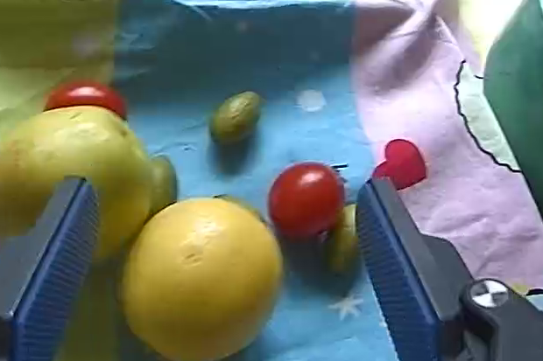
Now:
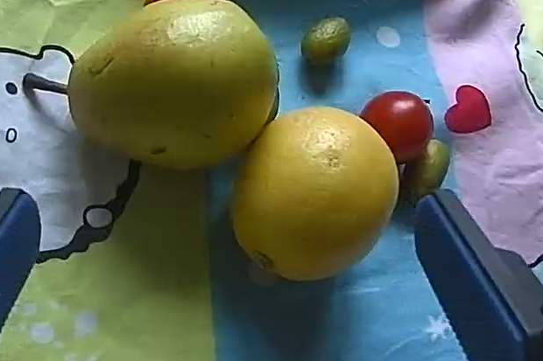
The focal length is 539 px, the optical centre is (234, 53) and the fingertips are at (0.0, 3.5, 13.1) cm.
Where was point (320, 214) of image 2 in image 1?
[182, 308]
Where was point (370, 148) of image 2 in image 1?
[236, 237]
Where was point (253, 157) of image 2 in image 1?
[131, 255]
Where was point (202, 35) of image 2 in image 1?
[58, 151]
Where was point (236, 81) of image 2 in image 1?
[95, 190]
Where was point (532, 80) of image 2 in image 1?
[474, 121]
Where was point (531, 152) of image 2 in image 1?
[473, 200]
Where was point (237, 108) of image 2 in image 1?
[102, 214]
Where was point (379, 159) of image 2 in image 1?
[245, 249]
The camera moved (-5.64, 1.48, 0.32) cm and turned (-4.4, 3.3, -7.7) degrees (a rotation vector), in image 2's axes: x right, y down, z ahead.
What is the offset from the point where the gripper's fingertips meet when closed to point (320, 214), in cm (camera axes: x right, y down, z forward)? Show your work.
In image 1: (182, 308)
Lens distortion: significant, but it mostly cancels in the depth
Without the rotation = (182, 308) rotated by (4.4, -3.3, 7.7) degrees = (122, 250)
Shift in x = 122 - 320 = -198 px
Pixels from centre = 122 - 234 = -112 px
Depth = (focal length * move right - pixels from centre * move ahead) / shift = (539 * (-5.64) - (-112) * 0.32) / (-198) = (-3039.96 - (-35.84)) / (-198) = -3004.12 / (-198) = 15.2 cm
Right of the camera: about 2.5 cm
Down from the camera: about 4.8 cm
From the fingertips = (right, down, depth) - fingertips = (2.5, 4.8, 15.2) - (0.0, 3.5, 13.1) = (2.5, 1.3, 2.1) cm
Would closing now pinch that exact spot? no
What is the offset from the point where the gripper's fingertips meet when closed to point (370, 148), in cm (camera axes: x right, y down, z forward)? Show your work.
In image 1: (236, 237)
Lens distortion: small
Without the rotation = (236, 237) rotated by (4.4, -3.3, 7.7) degrees = (184, 189)
Shift in x = 184 - 370 = -186 px
Pixels from centre = 184 - 234 = -50 px
Depth = (focal length * move right - pixels from centre * move ahead) / shift = (539 * (-5.64) - (-50) * 0.32) / (-186) = (-3039.96 - (-16)) / (-186) = -3023.96 / (-186) = 16.3 cm
Right of the camera: about 4.3 cm
Down from the camera: about 3.0 cm
From the fingertips = (right, down, depth) - fingertips = (4.3, 3.0, 16.3) - (0.0, 3.5, 13.1) = (4.3, -0.5, 3.2) cm
Would closing now pinch that exact spot? no
